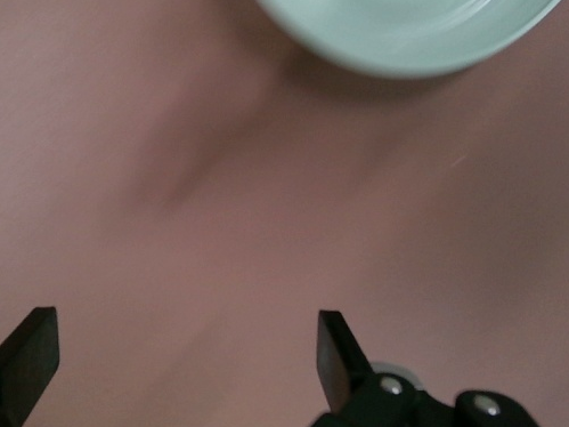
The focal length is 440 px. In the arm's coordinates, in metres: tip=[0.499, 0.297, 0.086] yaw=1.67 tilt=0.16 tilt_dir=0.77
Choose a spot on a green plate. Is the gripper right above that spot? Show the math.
Green plate: at (355, 8)
Going straight down, the gripper lands at: (183, 224)
Error right in the picture ≈ 0.090 m
Error up in the picture ≈ 0.118 m
Picture right, in the arm's axes = (cos(yaw), sin(yaw)) = (cos(1.67), sin(1.67)) = (-0.099, 0.995)
Picture up, in the arm's axes = (-sin(yaw), cos(yaw)) = (-0.995, -0.099)
Move = error right × picture right + error up × picture up = 0.090 × (-0.099, 0.995) + 0.118 × (-0.995, -0.099) = (-0.126, 0.078) m
Goal = tip + move = (0.499, 0.297) + (-0.126, 0.078) = (0.373, 0.375) m
Distance to move = √((-0.126)² + 0.078²) = 0.148 m
Lined up (within 0.02 m)? 0.148 ≥ 0.02, so no
